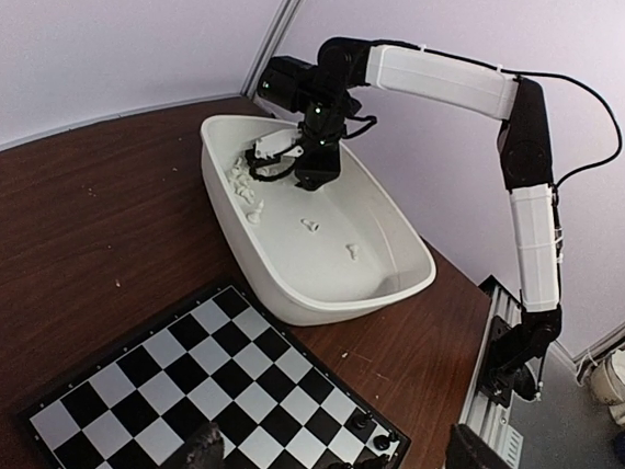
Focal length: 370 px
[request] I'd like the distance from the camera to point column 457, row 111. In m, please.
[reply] around 0.649 m
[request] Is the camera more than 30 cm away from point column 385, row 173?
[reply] yes
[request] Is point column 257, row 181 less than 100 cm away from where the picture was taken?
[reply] yes
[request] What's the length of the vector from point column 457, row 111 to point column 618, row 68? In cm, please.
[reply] around 33.4 cm
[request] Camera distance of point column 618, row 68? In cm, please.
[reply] around 45.5 cm
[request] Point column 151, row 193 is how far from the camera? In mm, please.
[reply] around 465 mm
